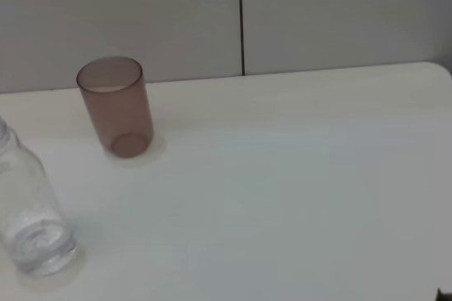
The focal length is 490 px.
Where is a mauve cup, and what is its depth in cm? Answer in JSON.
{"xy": [115, 106], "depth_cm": 53.2}
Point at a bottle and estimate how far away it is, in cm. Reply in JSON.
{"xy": [19, 196], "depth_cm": 39.8}
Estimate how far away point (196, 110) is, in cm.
65.0
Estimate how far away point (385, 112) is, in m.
0.62
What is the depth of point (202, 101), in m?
0.66
